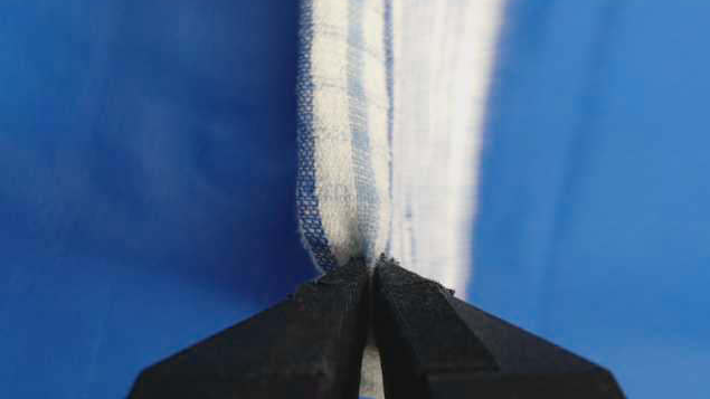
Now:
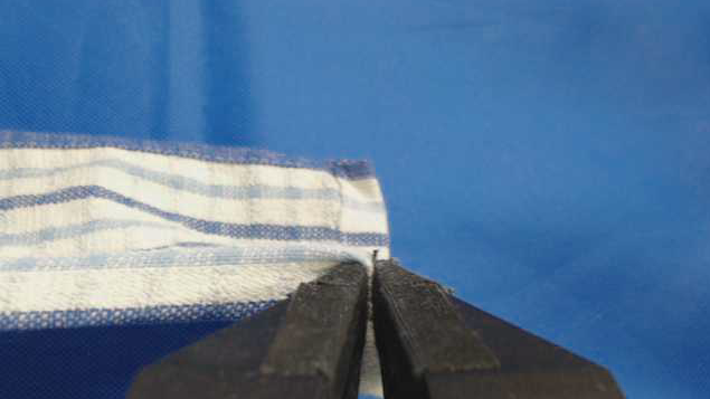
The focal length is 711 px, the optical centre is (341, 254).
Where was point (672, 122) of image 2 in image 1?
out of view
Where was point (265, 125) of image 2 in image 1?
out of view
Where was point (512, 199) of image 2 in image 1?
out of view
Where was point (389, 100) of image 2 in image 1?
out of view
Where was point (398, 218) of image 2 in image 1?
out of view
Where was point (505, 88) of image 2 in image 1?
out of view
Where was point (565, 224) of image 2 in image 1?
out of view
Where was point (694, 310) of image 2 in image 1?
out of view
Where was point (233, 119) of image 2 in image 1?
out of view
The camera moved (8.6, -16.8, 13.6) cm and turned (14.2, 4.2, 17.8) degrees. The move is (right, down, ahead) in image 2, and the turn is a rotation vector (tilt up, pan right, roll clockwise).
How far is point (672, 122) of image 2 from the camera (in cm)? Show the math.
Same point in image 1: out of view, so can't triangulate
Depth by eye: about 28.5 cm
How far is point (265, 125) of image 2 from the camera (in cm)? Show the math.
Same point in image 1: out of view, so can't triangulate
Depth by eye: about 25.5 cm
